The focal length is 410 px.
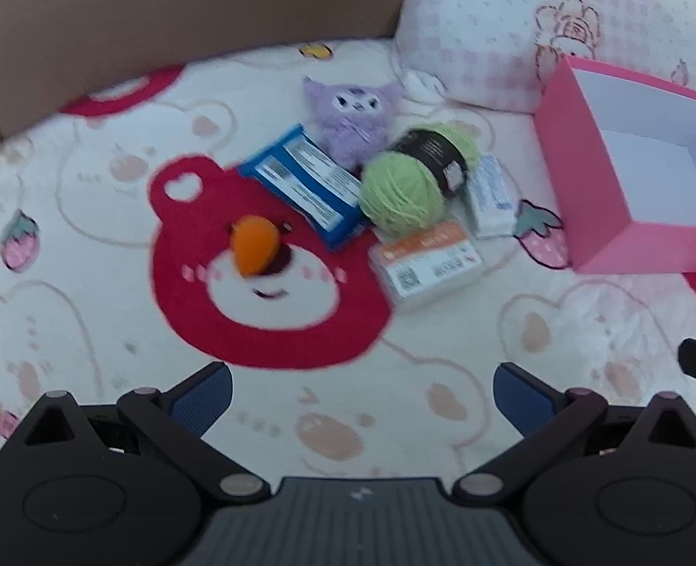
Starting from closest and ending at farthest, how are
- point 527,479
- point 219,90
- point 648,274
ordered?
point 527,479
point 648,274
point 219,90

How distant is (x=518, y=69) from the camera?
39.0 centimetres

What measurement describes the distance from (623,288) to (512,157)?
0.186 meters

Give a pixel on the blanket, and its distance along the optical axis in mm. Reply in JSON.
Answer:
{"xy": [81, 316], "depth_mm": 338}

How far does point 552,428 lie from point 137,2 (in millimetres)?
525

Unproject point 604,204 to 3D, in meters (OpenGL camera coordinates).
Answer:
(0.221, 0.067, -0.299)

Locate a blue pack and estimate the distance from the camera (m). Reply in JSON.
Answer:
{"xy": [306, 185], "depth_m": 0.371}

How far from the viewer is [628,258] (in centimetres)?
32.2

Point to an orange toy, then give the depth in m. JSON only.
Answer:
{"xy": [257, 245], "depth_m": 0.344}

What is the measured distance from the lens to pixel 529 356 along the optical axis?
0.335 meters

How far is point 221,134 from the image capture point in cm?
41.1

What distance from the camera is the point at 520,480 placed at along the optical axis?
0.061m

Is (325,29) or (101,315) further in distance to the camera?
(325,29)

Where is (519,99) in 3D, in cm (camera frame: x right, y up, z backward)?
(20.1, 21.5, -41.6)

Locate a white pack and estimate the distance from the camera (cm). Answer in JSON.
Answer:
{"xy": [489, 196], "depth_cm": 37.4}

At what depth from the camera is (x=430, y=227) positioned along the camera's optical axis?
1.161 feet

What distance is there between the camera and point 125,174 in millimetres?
395

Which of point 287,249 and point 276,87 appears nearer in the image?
point 287,249

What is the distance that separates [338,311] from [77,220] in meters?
0.303

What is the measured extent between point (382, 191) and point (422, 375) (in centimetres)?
15.5

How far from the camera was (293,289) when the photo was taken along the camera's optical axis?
35.7 centimetres

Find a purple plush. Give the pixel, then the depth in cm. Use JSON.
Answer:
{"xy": [349, 119], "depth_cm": 38.1}

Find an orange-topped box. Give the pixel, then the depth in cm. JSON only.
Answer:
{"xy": [425, 267], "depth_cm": 33.7}
